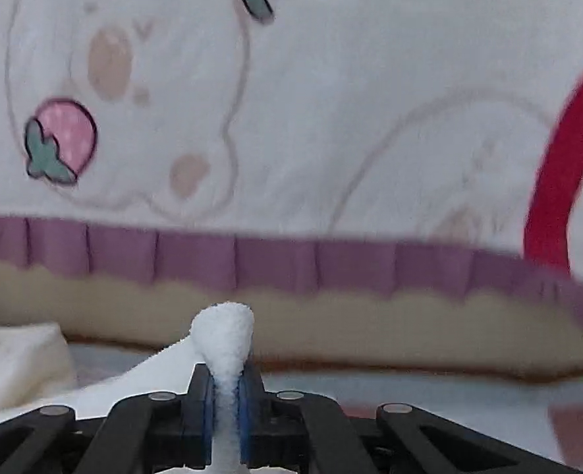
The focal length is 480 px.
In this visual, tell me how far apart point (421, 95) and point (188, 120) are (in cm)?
15.4

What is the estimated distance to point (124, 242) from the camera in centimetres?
36.7

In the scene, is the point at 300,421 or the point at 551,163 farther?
the point at 551,163

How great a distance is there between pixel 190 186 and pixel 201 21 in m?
0.117

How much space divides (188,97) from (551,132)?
24.7cm

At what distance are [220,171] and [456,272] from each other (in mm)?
191

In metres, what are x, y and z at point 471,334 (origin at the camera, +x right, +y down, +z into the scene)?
(0.150, 0.078, 0.378)

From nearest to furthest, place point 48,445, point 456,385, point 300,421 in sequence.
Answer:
point 48,445 → point 300,421 → point 456,385

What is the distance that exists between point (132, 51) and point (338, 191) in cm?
16.9

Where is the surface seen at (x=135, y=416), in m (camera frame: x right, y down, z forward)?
(-0.029, 0.034, 0.084)

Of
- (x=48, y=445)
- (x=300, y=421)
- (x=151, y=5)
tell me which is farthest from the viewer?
(x=151, y=5)

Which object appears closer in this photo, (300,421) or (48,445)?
(48,445)

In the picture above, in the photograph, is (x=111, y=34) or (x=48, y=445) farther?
(x=111, y=34)

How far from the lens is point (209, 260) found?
1.211 feet

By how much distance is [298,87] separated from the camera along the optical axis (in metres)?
0.302

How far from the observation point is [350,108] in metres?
0.306

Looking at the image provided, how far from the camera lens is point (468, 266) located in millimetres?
355

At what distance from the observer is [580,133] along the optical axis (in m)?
0.291

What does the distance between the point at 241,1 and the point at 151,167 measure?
0.133m

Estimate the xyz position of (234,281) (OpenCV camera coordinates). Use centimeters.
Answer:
(-4.4, 3.4, 37.5)

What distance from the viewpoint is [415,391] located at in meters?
0.351

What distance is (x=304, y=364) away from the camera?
0.382 meters

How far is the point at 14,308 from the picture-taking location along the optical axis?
410mm
